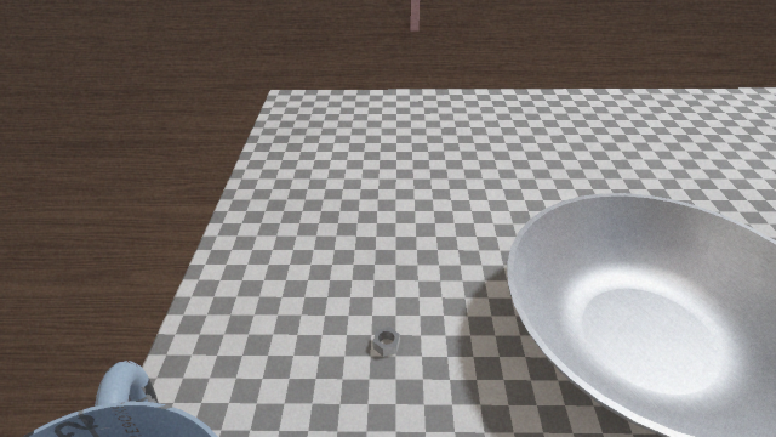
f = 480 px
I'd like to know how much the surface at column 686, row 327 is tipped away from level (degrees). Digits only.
0
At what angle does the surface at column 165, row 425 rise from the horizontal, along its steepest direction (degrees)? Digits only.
87
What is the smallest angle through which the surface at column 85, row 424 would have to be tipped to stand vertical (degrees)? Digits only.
3
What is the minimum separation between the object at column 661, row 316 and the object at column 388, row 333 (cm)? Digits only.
6
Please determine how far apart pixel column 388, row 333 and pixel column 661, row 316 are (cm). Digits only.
15
